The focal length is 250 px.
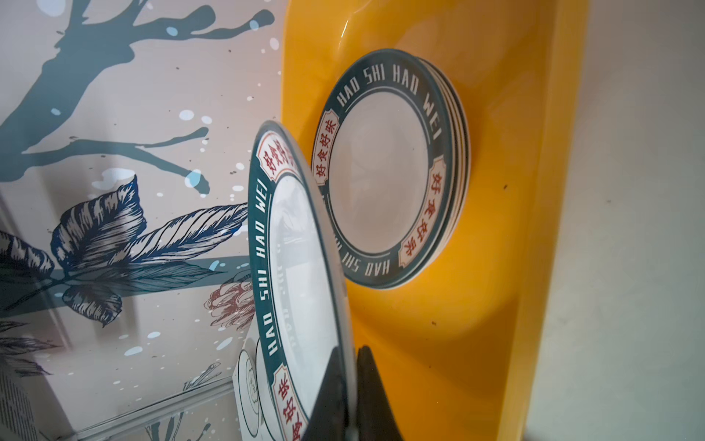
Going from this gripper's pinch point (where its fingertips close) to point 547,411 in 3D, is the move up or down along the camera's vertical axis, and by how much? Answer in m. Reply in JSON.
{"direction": "down", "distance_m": 0.056}

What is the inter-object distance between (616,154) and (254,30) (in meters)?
0.311

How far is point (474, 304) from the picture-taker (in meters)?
0.176

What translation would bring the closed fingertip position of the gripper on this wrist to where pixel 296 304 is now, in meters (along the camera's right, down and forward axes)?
(-0.038, 0.008, 0.082)

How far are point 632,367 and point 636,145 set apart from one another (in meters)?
0.099

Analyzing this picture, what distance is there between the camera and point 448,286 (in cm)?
19.2

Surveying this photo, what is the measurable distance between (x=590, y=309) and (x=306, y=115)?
0.279 meters

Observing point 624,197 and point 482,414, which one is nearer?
point 624,197

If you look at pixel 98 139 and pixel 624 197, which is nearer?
pixel 624 197

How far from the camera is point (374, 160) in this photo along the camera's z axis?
220 mm

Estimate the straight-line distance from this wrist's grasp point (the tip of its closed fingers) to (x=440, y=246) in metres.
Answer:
0.097

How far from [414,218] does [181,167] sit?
310 millimetres

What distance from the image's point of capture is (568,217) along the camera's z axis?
0.445 feet

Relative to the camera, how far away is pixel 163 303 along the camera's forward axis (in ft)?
1.589

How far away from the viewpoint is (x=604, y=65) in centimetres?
12.3

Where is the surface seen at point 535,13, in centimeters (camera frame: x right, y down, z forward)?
(10.7, -11.0, 14.3)

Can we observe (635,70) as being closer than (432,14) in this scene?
Yes

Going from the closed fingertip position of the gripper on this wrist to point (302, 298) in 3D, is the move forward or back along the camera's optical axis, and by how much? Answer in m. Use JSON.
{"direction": "forward", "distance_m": 0.076}

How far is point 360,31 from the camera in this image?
0.257 meters

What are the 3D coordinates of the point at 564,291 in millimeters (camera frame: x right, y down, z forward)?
(119, 39, 138)

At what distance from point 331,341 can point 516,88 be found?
0.181 meters

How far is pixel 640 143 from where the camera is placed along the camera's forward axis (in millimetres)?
115

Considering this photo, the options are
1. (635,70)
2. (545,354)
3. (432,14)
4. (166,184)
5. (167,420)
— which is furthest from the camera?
(167,420)

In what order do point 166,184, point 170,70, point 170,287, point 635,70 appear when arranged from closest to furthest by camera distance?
1. point 635,70
2. point 170,70
3. point 166,184
4. point 170,287

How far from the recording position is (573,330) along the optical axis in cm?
13.5

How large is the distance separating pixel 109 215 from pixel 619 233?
1.628 feet

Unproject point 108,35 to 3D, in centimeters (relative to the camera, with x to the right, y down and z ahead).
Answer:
(-21.4, -14.9, 21.7)
